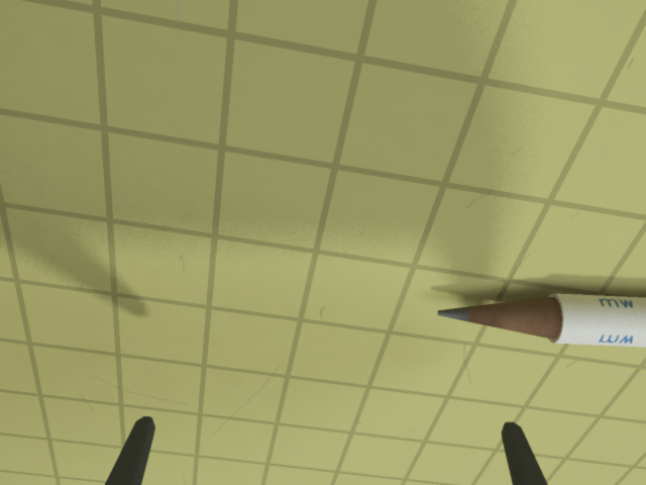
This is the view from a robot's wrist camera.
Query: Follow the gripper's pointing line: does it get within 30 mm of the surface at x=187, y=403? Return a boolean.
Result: False
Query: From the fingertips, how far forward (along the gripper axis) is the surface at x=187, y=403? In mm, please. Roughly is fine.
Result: 25 mm
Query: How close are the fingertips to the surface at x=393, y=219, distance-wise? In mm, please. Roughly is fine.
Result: 49 mm
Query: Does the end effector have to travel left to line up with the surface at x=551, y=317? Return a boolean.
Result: False
